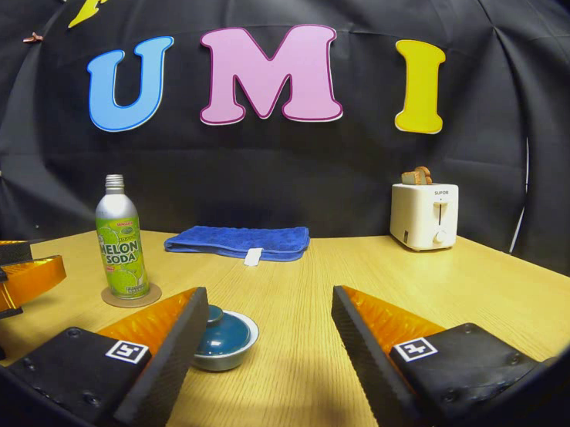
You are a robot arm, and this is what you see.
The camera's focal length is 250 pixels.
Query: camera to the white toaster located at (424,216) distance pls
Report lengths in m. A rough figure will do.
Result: roughly 0.48 m
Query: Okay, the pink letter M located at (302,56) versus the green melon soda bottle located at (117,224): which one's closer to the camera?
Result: the green melon soda bottle
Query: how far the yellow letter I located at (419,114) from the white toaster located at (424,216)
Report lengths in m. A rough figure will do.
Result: roughly 0.33 m
